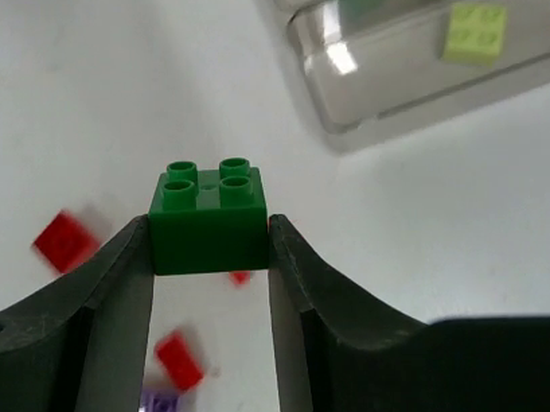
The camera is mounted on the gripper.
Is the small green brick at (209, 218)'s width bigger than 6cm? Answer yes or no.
No.
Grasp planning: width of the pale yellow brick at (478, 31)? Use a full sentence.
The span of the pale yellow brick at (478, 31) from edge to edge is 3.5cm.
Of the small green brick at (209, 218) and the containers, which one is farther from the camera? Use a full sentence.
Between the containers and the small green brick at (209, 218), the more distant from the lens is the containers.
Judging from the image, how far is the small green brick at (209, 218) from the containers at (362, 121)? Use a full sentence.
The vector from the small green brick at (209, 218) to the containers has a length of 22.1cm.
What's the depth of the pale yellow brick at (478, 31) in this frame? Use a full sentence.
From the lens, the pale yellow brick at (478, 31) is about 32.7cm away.
